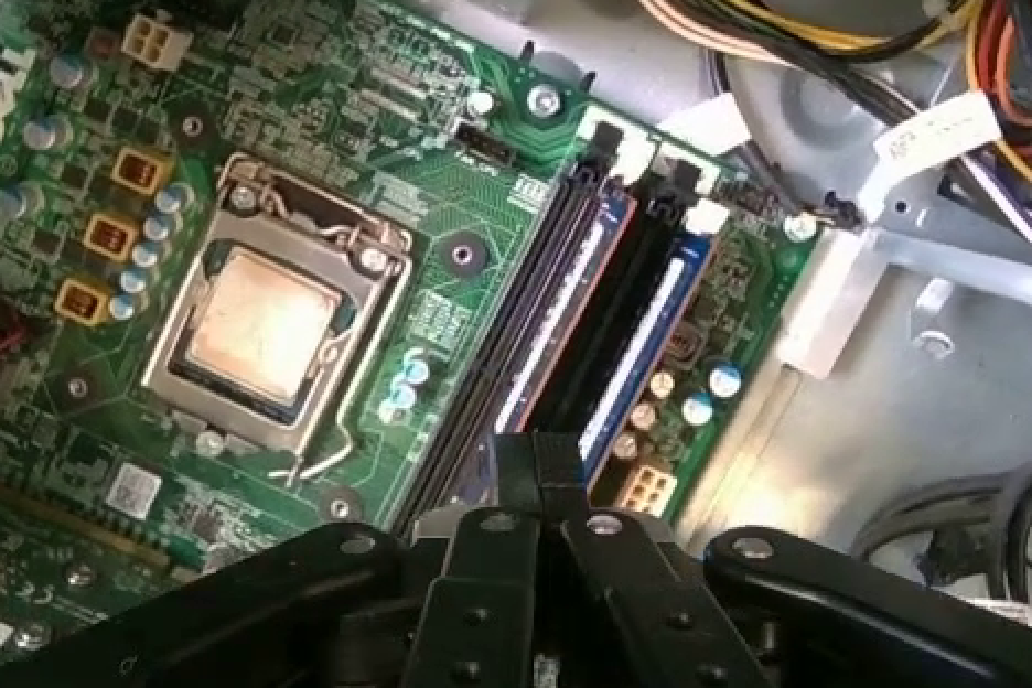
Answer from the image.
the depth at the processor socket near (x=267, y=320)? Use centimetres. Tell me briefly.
Looking through the camera, the processor socket near (x=267, y=320) is about 21.8 centimetres away.
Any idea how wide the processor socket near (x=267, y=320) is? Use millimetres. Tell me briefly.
The processor socket near (x=267, y=320) is roughly 50 millimetres across.
